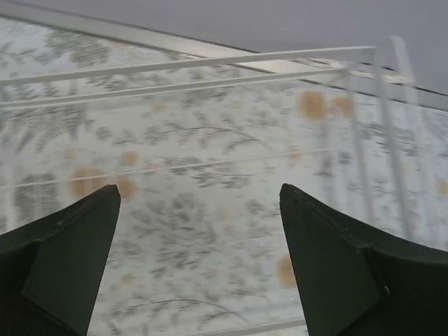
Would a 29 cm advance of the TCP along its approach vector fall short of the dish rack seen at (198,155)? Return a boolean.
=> false
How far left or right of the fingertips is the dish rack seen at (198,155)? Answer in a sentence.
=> To be in line with the dish rack seen at (198,155), the fingertips should slide 0.3 cm to the left.
